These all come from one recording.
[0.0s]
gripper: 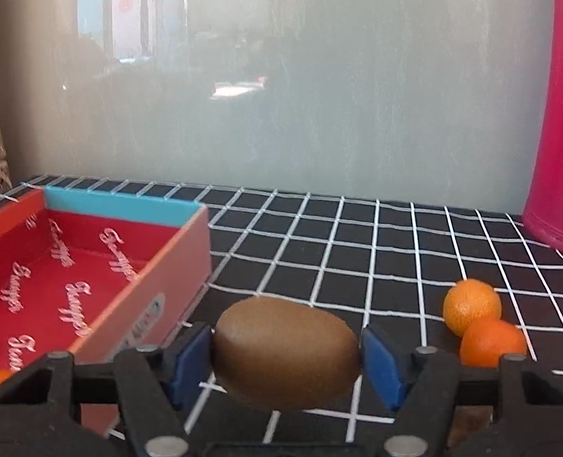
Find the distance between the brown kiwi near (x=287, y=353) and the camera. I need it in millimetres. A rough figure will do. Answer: 114 millimetres
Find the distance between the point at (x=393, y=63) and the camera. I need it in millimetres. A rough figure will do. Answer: 410 millimetres
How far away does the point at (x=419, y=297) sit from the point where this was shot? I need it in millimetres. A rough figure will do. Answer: 276 millimetres
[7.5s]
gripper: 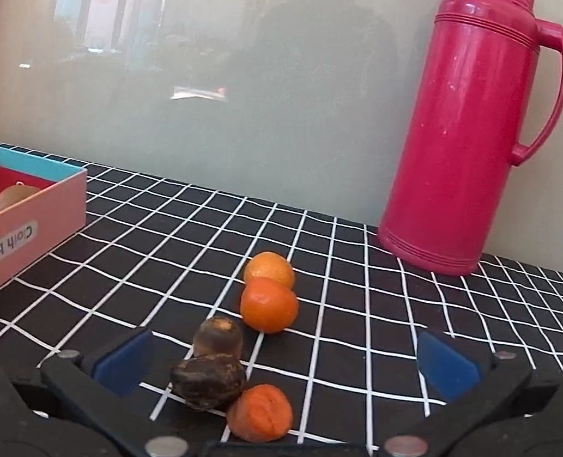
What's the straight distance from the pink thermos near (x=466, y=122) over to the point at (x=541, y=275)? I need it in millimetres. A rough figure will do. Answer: 261 millimetres
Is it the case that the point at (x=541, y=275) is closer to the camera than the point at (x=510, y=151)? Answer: No
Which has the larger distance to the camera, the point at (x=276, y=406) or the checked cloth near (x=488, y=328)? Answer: The checked cloth near (x=488, y=328)
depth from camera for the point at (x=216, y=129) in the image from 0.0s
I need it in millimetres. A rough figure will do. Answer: 491 millimetres
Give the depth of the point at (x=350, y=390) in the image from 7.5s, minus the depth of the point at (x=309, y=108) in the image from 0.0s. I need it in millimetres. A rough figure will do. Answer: -220 millimetres
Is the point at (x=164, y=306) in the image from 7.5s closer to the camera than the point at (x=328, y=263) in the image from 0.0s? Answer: Yes
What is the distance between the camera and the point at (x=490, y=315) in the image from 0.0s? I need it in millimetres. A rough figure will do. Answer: 213 millimetres
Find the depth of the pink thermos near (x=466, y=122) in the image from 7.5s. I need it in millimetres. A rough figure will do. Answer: 374 millimetres
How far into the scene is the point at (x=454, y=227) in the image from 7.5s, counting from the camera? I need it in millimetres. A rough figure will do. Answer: 406 millimetres
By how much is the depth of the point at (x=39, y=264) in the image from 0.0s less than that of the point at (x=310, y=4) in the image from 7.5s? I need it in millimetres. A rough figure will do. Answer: 158 millimetres
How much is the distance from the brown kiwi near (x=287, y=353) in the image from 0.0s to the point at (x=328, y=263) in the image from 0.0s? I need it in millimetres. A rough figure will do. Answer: 210 millimetres
